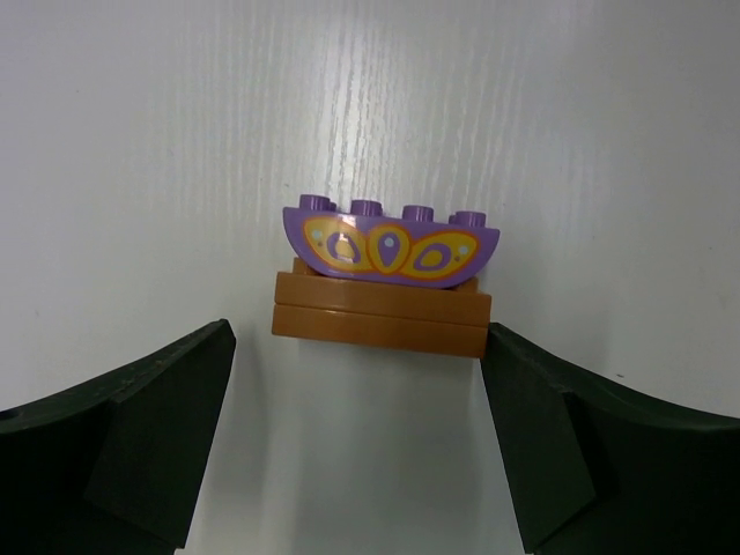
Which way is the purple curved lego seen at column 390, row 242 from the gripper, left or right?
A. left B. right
B.
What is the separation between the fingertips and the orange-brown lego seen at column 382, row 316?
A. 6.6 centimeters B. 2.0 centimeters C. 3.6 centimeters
B.
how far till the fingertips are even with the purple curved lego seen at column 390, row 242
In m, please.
0.010 meters.
